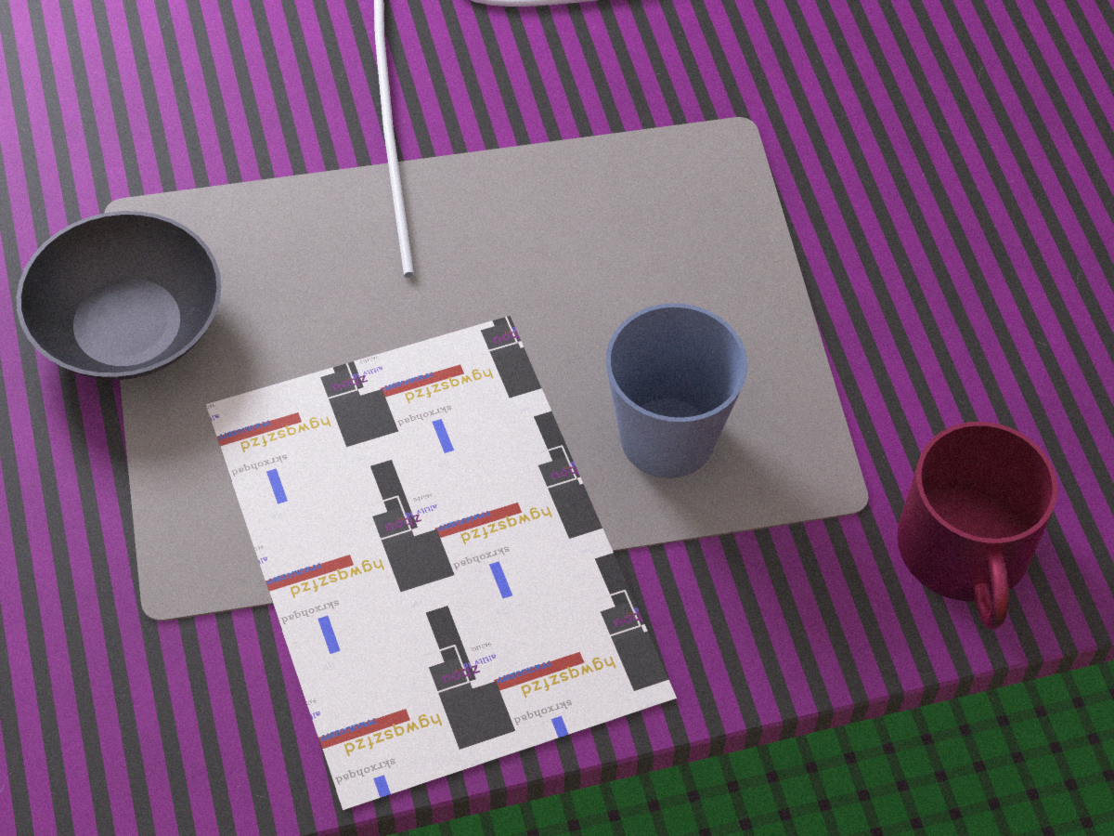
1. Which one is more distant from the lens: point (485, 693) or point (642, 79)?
Point (642, 79).
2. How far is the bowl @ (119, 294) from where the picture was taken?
Around 1.45 m.
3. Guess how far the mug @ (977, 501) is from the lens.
Around 1.38 m.
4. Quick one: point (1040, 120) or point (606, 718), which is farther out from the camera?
Point (1040, 120).
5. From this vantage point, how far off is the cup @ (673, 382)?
Around 1.40 m.
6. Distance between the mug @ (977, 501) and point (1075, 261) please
Around 0.21 m.
